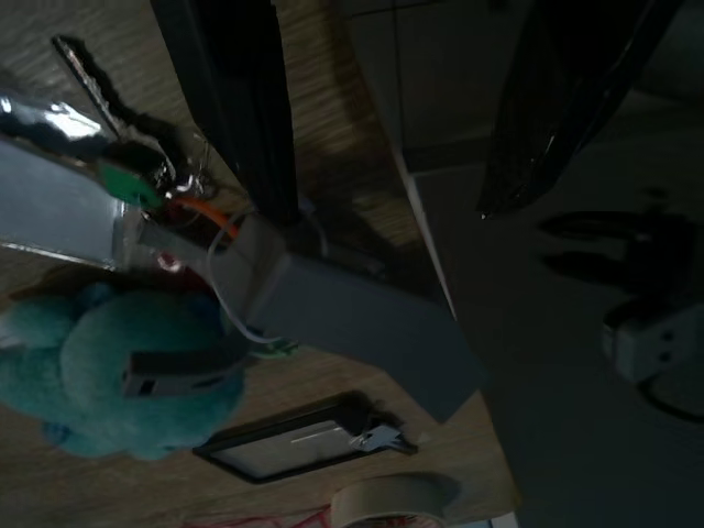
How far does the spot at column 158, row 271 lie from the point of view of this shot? 164mm
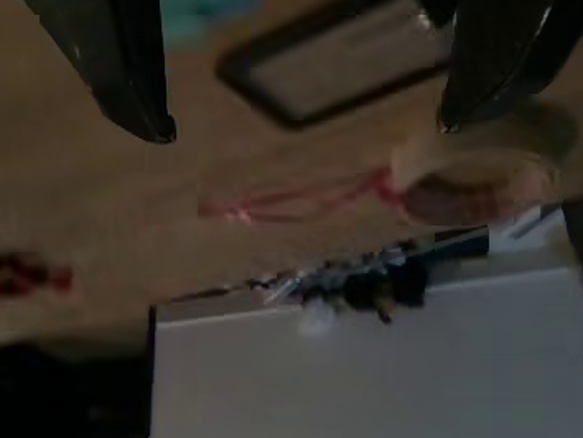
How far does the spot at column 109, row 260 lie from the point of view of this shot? 478mm
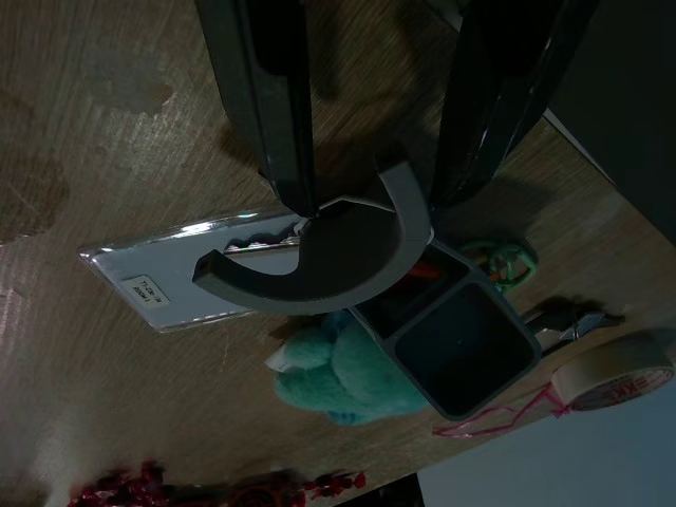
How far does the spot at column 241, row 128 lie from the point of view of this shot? 73mm
